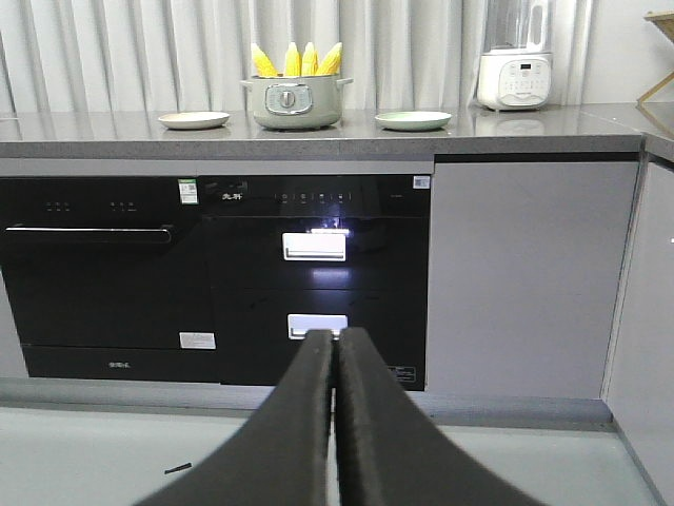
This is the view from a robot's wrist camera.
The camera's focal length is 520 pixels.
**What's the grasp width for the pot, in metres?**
0.12 m

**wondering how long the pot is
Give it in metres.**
0.23 m

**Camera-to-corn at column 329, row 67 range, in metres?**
1.38 m

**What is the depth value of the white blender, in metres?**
1.52 m

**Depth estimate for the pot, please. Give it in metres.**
1.30 m

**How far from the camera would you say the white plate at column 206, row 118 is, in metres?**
1.44 m

